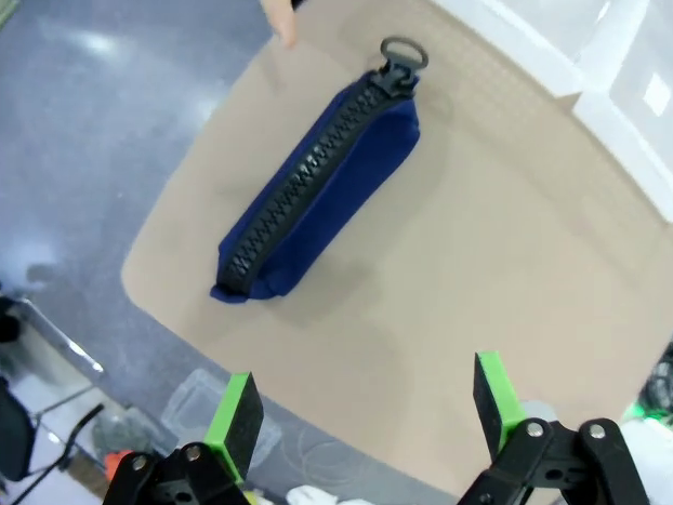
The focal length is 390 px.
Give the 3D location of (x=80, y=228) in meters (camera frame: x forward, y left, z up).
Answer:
(1.256, 0.959, 0.094)

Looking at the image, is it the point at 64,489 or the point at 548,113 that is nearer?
the point at 548,113

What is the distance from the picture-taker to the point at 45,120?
1.205 meters

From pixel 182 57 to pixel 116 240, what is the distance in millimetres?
692

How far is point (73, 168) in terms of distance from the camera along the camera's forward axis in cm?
122.8

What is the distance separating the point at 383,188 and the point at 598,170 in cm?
24.3

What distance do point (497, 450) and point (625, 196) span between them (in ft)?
1.329

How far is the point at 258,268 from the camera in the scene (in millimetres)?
271

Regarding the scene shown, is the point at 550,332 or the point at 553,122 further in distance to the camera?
the point at 550,332

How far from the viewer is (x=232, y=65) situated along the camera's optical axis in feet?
3.944

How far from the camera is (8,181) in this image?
1.225 m

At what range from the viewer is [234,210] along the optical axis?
1.149ft

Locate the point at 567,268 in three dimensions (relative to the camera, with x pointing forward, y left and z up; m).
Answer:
(0.363, -0.242, -0.016)

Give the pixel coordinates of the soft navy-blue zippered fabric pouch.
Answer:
(325,190)

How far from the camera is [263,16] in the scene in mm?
1181

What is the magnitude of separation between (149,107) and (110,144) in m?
0.198

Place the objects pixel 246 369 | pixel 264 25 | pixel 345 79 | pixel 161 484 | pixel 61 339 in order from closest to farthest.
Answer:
pixel 161 484 < pixel 345 79 < pixel 246 369 < pixel 264 25 < pixel 61 339

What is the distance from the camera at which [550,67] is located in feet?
0.996
